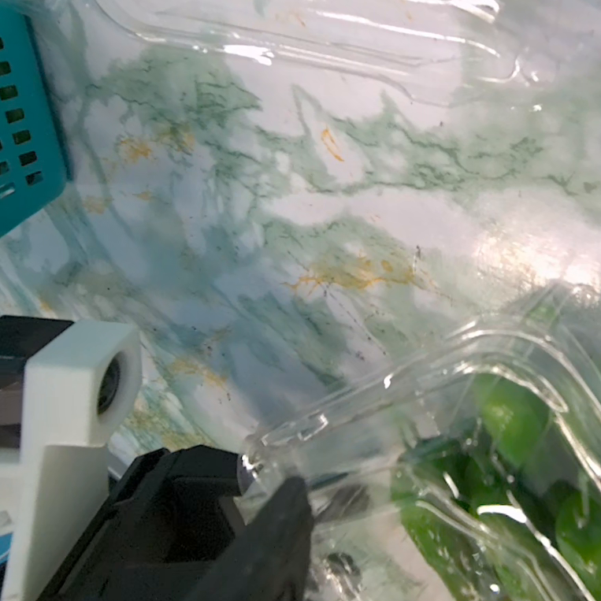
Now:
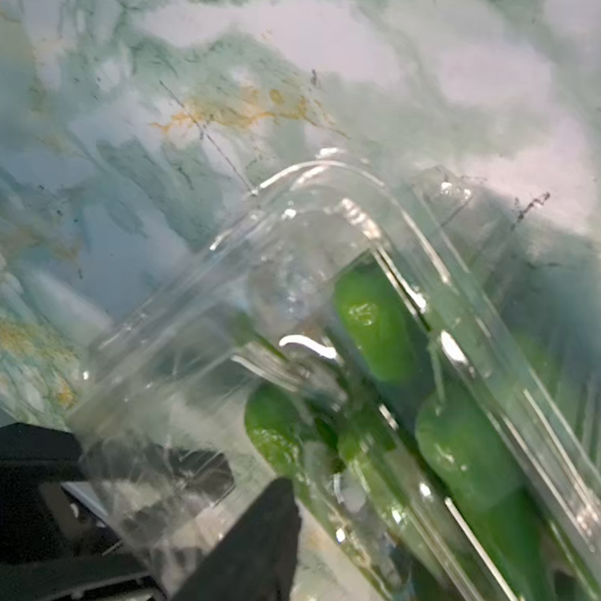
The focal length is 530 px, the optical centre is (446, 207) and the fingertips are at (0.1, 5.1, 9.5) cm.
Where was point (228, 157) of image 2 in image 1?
[349, 311]
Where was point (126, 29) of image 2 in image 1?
[257, 211]
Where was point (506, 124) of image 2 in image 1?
[593, 292]
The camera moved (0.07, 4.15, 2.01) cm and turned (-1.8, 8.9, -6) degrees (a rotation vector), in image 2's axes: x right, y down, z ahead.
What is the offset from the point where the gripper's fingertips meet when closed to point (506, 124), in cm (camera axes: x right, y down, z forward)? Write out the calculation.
Same point in image 1: (593, 292)
Lens distortion: small
Without the rotation = (593, 292) rotated by (1.8, -8.9, 6) degrees = (499, 283)
Shift in y = 283 − 124 = 159 px
Pixels from centre = 283 − 207 = 76 px
Depth = (focal length × move down − pixels from centre × move ahead) / shift = (530 × 4.15 − 76 × 2.01) / 159 = (2199.5 − 152.76) / 159 = 2046.74 / 159 = 12.9 cm
Right of the camera = (x − centre x) × depth / focal length = (506 − 446) × 12.9 / 530 = 1.5 cm
Down from the camera = (y − centre y) × depth / focal length = (124 − 207) × 12.9 / 530 = -2.0 cm
Offset = (right, down, depth) − fingertips = (1.5, -2.0, 12.9) − (0.1, 5.1, 9.5) = (1.4, -7.1, 3.4) cm
Is that point where the fingertips would close? no
